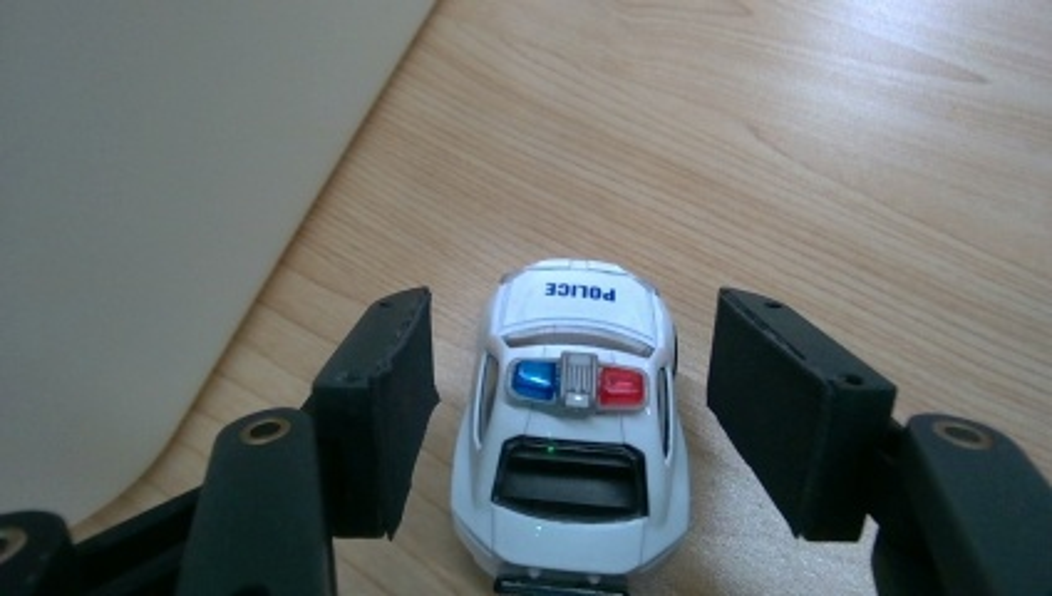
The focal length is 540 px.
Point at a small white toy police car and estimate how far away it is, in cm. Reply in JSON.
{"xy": [571, 475], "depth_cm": 7.7}
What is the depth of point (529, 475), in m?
0.077
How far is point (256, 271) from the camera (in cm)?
12.9
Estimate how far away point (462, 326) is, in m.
0.130
